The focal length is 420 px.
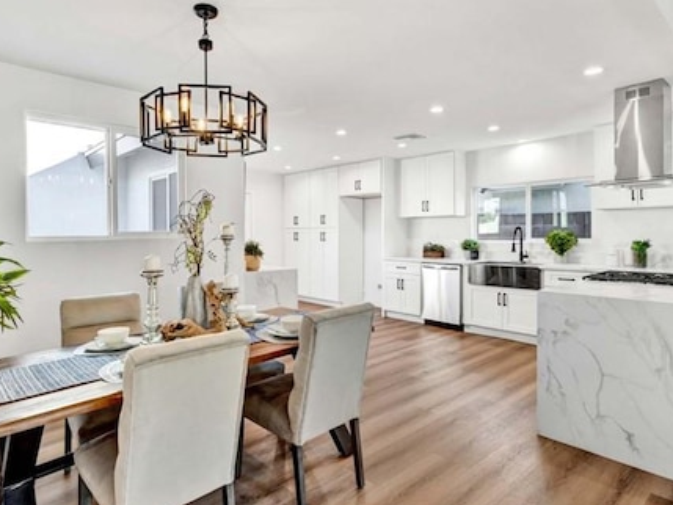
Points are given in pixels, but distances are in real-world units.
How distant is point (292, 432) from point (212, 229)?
7.62ft

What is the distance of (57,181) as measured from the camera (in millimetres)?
2954

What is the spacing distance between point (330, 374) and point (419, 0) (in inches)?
73.8

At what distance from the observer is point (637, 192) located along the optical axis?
14.8 ft

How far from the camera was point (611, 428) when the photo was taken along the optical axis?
2.64m

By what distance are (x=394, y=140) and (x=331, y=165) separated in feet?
6.36

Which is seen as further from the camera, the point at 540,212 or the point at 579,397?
the point at 540,212

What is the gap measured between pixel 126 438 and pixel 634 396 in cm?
264

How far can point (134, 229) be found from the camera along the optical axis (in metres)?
3.32

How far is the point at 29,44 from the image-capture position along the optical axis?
236 cm

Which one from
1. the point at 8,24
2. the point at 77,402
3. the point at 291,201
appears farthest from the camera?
the point at 291,201

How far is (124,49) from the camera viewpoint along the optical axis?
8.17ft

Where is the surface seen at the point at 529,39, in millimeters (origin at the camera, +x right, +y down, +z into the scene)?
(1136, -1272, 2572)

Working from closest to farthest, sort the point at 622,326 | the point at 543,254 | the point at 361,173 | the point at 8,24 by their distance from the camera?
the point at 8,24, the point at 622,326, the point at 543,254, the point at 361,173

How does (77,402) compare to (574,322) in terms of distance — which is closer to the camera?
(77,402)

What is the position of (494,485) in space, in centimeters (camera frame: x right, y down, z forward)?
(81, 121, 234)

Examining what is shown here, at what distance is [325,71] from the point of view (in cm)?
297

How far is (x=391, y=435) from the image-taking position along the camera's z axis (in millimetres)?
2856

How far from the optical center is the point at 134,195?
335 centimetres

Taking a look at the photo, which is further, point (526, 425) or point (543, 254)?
point (543, 254)

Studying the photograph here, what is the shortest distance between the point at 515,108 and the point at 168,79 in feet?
10.00

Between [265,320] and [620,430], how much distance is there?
2.14m

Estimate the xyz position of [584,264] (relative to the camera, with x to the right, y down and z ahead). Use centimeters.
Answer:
(278, 12, 506)
